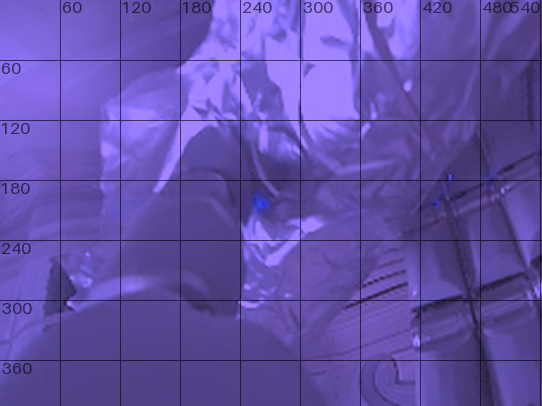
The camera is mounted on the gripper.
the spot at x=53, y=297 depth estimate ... 709 millimeters
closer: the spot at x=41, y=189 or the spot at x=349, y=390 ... the spot at x=349, y=390
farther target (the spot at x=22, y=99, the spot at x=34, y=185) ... the spot at x=22, y=99
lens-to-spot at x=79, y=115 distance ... 957 millimeters
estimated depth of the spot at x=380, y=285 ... 550 millimeters
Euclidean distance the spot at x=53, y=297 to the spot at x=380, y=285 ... 382 millimeters
